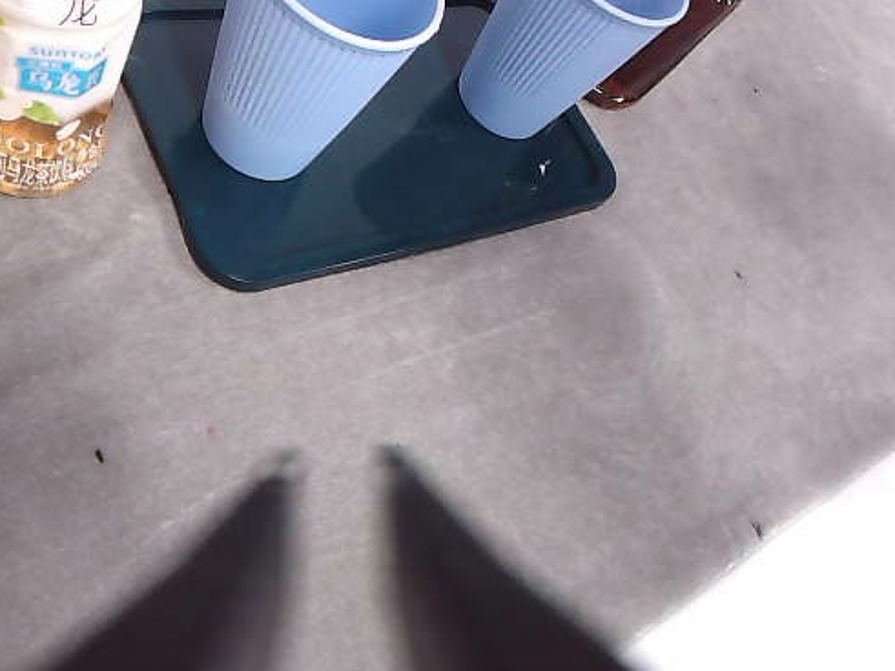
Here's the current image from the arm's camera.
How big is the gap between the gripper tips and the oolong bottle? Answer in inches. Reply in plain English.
7.5 inches, roughly.
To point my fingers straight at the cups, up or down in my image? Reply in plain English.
That's a move up.
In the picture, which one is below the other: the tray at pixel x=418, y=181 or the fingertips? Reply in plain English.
The fingertips appear below the tray at pixel x=418, y=181 in the picture.
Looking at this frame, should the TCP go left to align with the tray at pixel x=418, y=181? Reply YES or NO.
NO
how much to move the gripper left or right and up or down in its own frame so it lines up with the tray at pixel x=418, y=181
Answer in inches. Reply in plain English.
It's 1.6 inches to the right and 1.3 inches down.
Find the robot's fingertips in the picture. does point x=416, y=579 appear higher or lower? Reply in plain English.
In the picture, point x=416, y=579 appears lower than the robot's fingertips.
